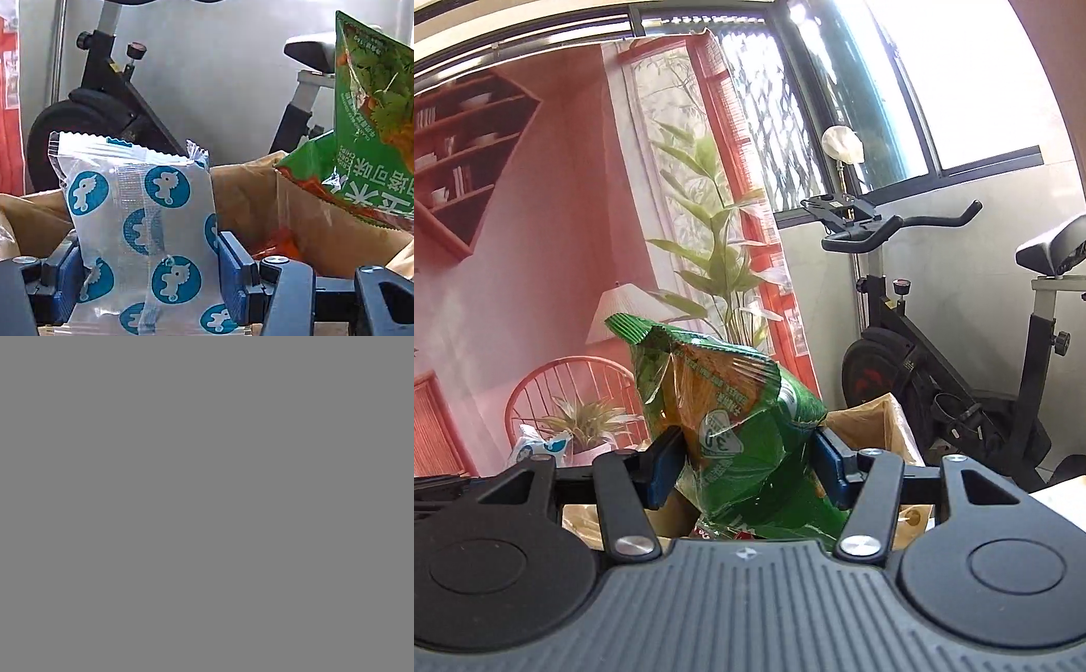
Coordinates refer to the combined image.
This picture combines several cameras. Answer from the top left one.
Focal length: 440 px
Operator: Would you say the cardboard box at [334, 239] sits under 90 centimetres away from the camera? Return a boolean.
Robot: True
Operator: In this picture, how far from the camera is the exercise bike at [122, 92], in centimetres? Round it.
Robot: Approx. 119 centimetres
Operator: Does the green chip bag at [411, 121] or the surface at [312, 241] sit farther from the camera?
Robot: The surface at [312, 241]
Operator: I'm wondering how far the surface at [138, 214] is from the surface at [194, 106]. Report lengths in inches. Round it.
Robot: Approx. 51 inches
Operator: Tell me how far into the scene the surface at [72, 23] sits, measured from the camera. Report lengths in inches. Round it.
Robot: Approx. 59 inches
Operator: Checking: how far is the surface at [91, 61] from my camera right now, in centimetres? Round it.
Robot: Approx. 120 centimetres
